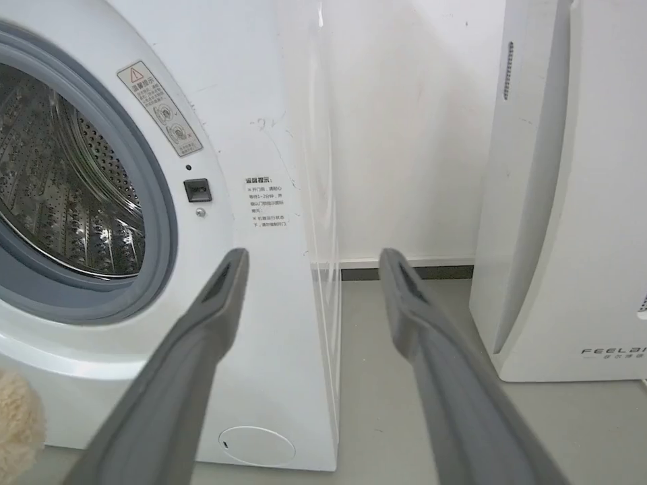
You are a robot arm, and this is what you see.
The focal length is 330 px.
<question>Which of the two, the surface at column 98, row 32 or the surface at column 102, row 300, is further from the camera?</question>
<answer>the surface at column 102, row 300</answer>
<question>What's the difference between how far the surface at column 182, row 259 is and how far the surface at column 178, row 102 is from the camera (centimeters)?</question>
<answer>8.2 cm</answer>
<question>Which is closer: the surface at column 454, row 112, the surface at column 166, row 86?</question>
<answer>the surface at column 166, row 86</answer>
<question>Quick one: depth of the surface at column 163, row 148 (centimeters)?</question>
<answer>28.7 cm</answer>
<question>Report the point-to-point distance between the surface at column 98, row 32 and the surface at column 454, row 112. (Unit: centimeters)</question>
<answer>67.1 cm</answer>
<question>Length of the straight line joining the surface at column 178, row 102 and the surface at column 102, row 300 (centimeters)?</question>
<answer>28.1 cm</answer>
